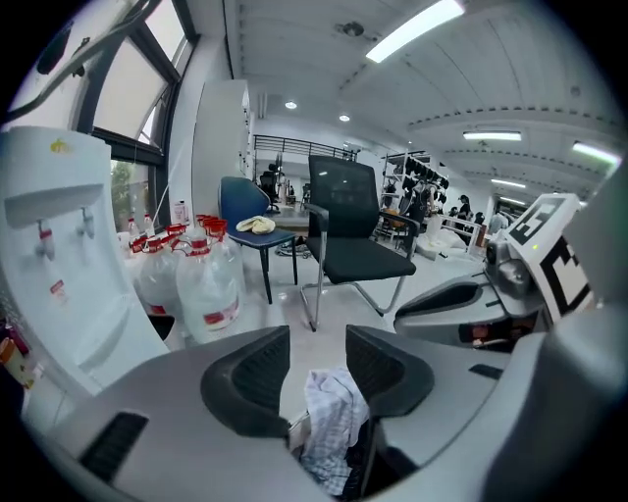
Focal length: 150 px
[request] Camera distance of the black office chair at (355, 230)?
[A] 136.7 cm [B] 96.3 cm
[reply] B
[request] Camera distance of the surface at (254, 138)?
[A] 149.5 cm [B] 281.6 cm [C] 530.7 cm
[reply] C
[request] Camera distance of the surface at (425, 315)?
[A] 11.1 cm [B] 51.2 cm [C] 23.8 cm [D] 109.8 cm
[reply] A
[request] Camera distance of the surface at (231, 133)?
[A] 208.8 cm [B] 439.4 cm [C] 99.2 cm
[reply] C
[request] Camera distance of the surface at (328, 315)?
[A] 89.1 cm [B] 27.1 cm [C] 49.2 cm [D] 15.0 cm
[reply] A
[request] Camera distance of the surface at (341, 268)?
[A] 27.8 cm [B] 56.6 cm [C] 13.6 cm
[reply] B
